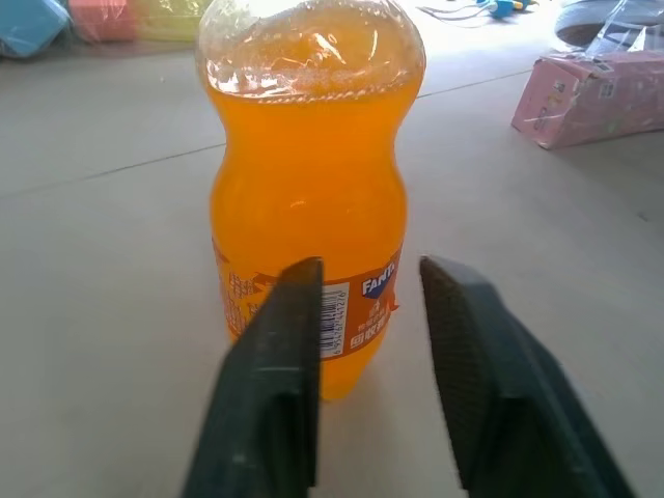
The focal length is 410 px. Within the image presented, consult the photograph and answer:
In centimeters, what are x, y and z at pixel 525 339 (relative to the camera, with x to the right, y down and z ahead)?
(3.3, 1.5, 7.0)

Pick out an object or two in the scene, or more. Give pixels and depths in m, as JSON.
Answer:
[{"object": "bottle", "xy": [306, 187], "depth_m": 0.110}]

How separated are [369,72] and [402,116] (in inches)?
0.63

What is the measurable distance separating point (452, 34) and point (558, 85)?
0.965 feet

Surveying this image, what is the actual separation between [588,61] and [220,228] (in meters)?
0.320

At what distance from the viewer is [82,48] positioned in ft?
1.344

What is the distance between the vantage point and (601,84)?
0.296m

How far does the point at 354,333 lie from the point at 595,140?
1.057 feet

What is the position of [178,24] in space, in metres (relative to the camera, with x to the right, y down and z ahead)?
(-0.160, -0.237, 0.420)

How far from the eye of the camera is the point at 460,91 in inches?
15.86

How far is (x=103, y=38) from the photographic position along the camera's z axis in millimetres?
411

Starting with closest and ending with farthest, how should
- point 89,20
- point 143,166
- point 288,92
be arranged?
point 288,92
point 143,166
point 89,20

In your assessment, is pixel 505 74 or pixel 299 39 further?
pixel 505 74

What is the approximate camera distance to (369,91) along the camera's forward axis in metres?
0.097

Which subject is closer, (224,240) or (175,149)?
(224,240)

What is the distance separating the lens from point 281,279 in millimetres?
93

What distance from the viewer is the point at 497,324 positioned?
0.072 meters

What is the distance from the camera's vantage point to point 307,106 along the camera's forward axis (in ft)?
0.313
